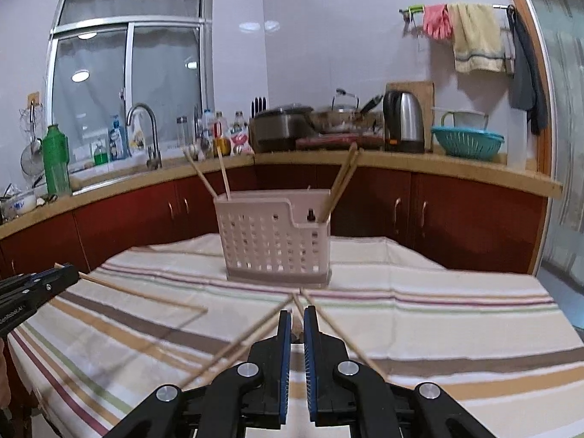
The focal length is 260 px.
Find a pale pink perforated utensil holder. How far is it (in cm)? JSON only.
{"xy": [269, 240], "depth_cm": 40.5}
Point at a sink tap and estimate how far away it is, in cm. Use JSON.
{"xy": [155, 157], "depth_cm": 116.9}
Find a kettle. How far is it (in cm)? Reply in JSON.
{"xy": [404, 131], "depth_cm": 75.1}
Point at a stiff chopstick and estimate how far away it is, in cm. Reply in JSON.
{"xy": [119, 288], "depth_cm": 42.6}
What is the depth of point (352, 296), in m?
0.39
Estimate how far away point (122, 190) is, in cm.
74.4
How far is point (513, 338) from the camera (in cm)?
24.9
